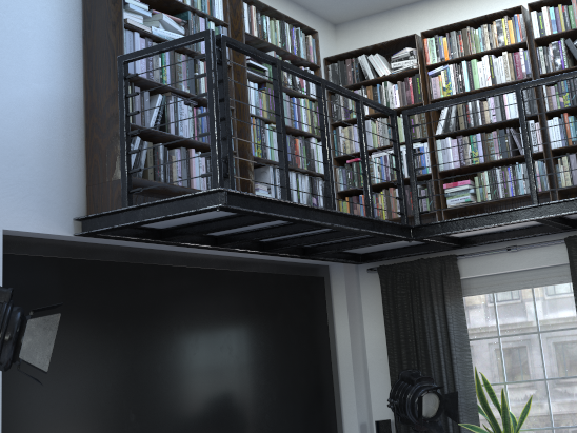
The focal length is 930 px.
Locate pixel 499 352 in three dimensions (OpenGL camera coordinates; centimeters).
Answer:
(161, -103, -717)

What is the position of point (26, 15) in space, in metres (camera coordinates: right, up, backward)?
(-1.38, 1.06, -4.98)

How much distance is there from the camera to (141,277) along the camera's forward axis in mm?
5641

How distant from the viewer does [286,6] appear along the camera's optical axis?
7378mm

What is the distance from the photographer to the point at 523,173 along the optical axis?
6.77 metres

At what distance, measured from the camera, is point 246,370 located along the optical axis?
6.40 meters

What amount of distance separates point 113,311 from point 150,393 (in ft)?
1.77

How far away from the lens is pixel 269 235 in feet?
19.1

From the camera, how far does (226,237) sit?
5986mm

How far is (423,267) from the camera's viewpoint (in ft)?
24.0

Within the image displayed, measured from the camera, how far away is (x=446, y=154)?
7108mm

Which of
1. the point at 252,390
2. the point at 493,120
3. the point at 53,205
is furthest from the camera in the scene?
the point at 493,120

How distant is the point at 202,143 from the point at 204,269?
93 cm

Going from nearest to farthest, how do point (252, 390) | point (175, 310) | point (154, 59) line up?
point (154, 59), point (175, 310), point (252, 390)

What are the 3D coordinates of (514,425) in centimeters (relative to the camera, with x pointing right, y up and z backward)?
(166, -152, -693)

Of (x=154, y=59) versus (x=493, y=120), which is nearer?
(x=154, y=59)

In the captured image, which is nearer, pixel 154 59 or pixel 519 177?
pixel 154 59

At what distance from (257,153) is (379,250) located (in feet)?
5.84

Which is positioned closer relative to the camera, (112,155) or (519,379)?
(112,155)

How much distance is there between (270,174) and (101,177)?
4.79ft

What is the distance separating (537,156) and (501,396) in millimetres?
1745

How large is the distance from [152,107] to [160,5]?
1.04 metres

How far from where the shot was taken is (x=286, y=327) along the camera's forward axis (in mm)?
6893
